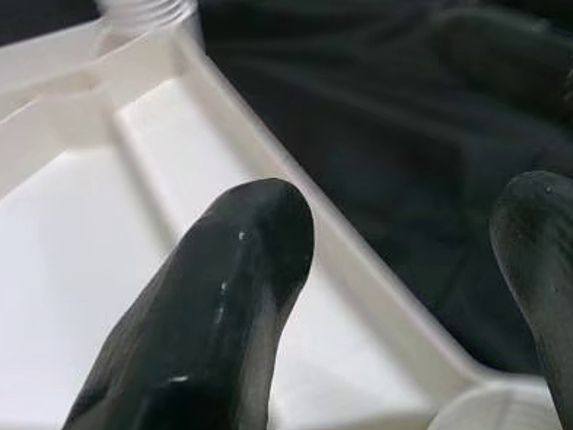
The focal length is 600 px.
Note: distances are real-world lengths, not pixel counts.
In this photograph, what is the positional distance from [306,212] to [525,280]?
36 mm

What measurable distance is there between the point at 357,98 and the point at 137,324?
265 millimetres

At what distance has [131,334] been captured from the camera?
0.065 meters

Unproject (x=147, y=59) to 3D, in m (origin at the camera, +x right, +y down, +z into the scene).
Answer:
(-0.073, -0.084, 0.323)

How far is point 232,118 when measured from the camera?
282 millimetres

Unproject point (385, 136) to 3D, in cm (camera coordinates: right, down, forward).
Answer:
(5.0, -3.9, 29.1)

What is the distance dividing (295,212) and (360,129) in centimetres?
21.1

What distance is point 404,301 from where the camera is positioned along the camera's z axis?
186mm

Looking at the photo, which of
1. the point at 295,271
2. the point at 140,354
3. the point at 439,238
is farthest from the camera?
the point at 439,238

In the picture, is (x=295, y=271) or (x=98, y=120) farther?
(x=98, y=120)

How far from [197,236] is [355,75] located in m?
0.271

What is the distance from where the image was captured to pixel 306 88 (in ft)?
1.080

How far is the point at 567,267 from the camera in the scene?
71mm

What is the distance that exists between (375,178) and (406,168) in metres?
0.015

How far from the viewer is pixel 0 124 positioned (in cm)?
28.3

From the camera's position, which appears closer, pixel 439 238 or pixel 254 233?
pixel 254 233

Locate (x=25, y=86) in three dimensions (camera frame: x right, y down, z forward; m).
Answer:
(-0.129, -0.065, 0.307)

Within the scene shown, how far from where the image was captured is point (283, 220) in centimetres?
8.8

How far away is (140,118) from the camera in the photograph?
0.304m

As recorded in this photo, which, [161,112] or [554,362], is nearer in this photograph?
[554,362]

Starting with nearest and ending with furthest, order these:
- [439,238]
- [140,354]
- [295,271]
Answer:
1. [140,354]
2. [295,271]
3. [439,238]

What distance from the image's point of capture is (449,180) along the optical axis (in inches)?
10.33

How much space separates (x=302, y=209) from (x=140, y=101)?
9.52 inches
